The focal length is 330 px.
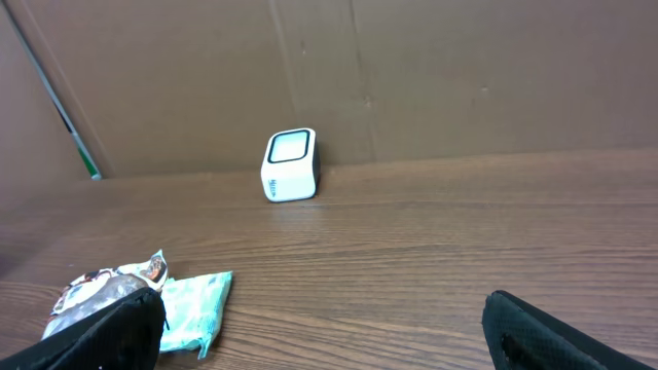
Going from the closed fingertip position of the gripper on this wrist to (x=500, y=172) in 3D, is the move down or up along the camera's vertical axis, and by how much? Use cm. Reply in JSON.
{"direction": "up", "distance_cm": 5.2}

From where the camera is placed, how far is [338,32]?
0.56m

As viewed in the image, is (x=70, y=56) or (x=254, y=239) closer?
(x=254, y=239)

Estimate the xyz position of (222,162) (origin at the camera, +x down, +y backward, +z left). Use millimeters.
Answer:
(-48, -781, 242)

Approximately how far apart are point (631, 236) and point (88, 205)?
3.124 ft

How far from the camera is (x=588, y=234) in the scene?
1.148ft

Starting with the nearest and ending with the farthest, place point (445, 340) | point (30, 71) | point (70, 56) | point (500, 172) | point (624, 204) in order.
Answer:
point (445, 340) → point (624, 204) → point (500, 172) → point (70, 56) → point (30, 71)

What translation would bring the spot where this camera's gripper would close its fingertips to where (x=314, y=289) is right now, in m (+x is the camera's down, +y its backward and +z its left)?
(0.081, -0.270, 0.013)

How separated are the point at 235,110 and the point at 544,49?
1.810ft

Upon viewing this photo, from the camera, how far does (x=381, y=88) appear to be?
0.58 m

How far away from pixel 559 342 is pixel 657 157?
1.854 feet

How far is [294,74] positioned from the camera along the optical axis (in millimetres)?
618

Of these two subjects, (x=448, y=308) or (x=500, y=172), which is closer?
(x=448, y=308)

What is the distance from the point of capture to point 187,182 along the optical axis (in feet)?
2.48

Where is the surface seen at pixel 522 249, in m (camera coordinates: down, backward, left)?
(0.070, -0.351, -0.209)

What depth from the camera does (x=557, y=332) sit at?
0.220 ft

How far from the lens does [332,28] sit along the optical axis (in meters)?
0.56

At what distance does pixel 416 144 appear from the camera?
603 mm

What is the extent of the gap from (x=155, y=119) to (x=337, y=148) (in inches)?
17.92

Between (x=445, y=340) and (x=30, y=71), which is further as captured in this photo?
(x=30, y=71)

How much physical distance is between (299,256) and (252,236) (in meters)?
0.10

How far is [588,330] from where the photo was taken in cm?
25.8

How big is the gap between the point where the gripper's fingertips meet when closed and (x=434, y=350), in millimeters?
221

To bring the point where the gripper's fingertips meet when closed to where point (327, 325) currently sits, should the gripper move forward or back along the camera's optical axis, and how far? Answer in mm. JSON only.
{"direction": "forward", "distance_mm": 221}

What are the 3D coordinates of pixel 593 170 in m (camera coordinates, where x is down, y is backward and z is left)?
(-0.019, -0.458, -0.371)

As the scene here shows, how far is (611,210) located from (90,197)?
989 mm

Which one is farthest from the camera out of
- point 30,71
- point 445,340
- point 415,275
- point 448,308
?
point 30,71
